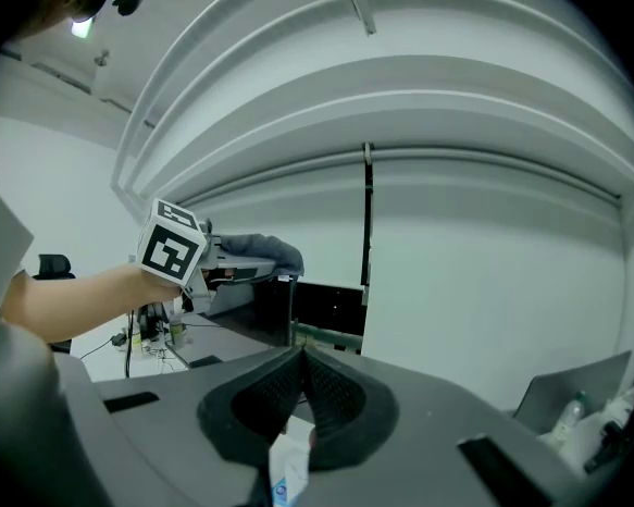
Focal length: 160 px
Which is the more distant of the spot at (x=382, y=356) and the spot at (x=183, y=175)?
The spot at (x=183, y=175).
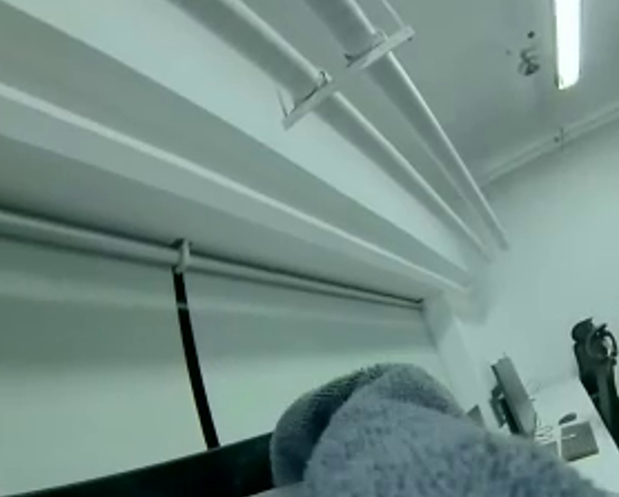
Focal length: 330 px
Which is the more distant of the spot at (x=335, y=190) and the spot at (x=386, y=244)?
The spot at (x=386, y=244).
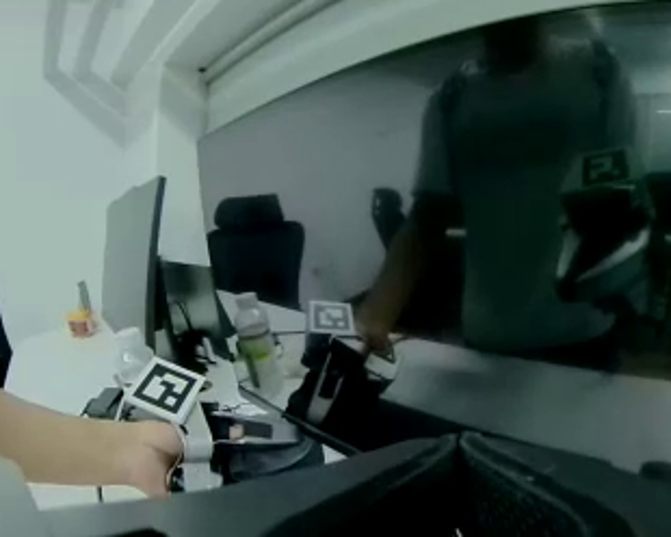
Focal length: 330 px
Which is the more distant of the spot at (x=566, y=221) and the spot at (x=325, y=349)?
The spot at (x=325, y=349).
